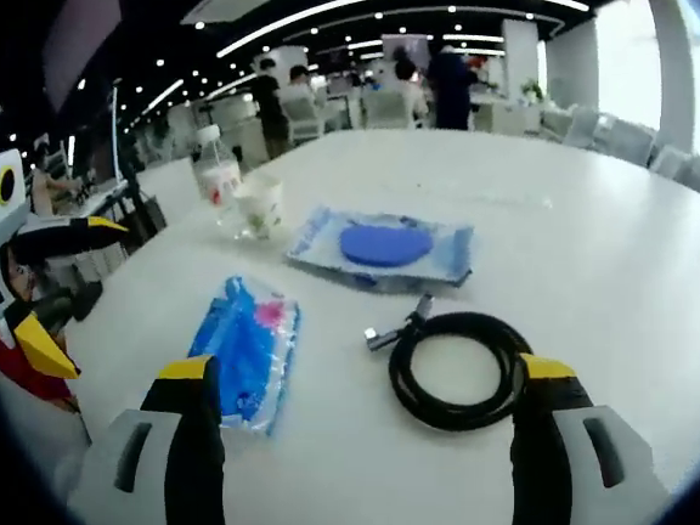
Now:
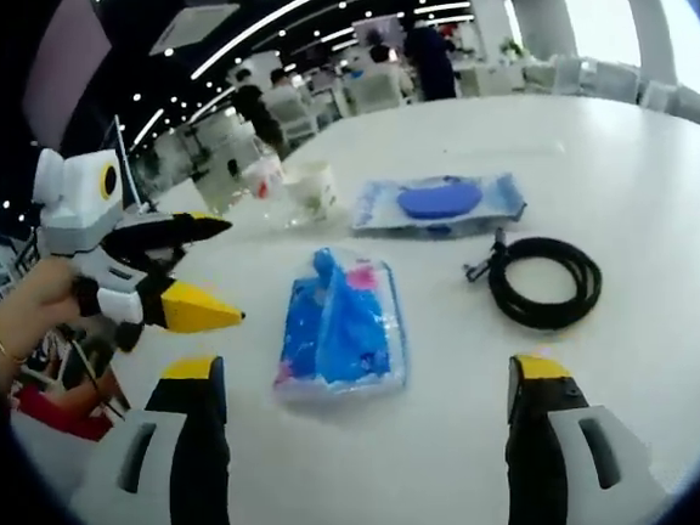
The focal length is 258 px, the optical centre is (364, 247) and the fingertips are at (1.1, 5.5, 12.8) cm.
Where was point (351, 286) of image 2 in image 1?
[256, 320]
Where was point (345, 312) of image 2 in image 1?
[239, 347]
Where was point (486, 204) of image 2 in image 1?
[432, 258]
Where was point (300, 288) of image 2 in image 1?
[217, 308]
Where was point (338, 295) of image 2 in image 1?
[237, 328]
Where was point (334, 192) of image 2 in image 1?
[280, 213]
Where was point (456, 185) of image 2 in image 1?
[408, 230]
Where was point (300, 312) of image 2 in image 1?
[206, 334]
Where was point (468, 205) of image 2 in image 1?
[409, 257]
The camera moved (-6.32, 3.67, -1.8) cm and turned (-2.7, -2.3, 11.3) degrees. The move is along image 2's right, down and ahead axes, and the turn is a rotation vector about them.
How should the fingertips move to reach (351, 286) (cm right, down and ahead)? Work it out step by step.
Match in image 1: (256, 320)
Lens distortion: too large to triangulate
Estimated depth ≈ 24.2 cm
Right of the camera = (x − centre x) × depth ÷ focal length = (351 − 364) × 24.2 ÷ 258 = -1.2 cm
Down from the camera = (y − centre y) × depth ÷ focal length = (286 − 247) × 24.2 ÷ 258 = 3.7 cm
From the fingertips = (right, down, depth) − fingertips = (-1.2, 3.7, 24.2) − (1.1, 5.5, 12.8) = (-2.3, -1.8, 11.4) cm
Is that point where the fingertips would close? no
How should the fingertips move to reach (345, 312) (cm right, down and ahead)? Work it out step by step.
Match in image 1: (239, 347)
Lens distortion: too large to triangulate
Estimated depth ≈ 20.6 cm
Right of the camera ≈ -1.6 cm
Down from the camera ≈ 5.4 cm
From the fingertips = (right, down, depth) − fingertips = (-1.6, 5.4, 20.6) − (1.1, 5.5, 12.8) = (-2.7, -0.1, 7.8) cm
Is that point where the fingertips would close? no
